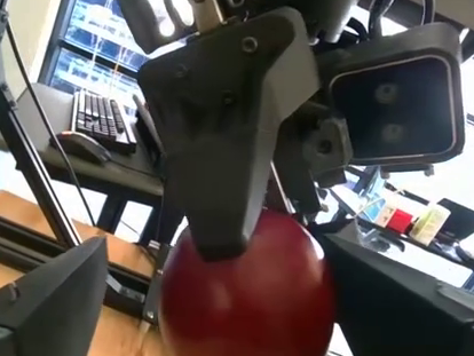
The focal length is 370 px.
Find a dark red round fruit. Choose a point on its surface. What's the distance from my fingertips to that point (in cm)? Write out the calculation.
Where the fingertips would meet: pixel (220, 246), depth ≈ 10.9 cm
Dark red round fruit: pixel (246, 310), depth ≈ 8.0 cm
Ahead = object depth − fingertip depth = 8.0 − 10.9 = -2.9 cm
Right of the fingertips ≈ 0.3 cm
Down from the fingertips ≈ 0.9 cm
Distance = √(ahead² + right² + down²) = √((-2.9)² + 0.3² + 0.9²) = 3.1 cm
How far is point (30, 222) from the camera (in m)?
0.576
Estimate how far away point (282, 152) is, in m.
0.161
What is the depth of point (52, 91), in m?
1.160
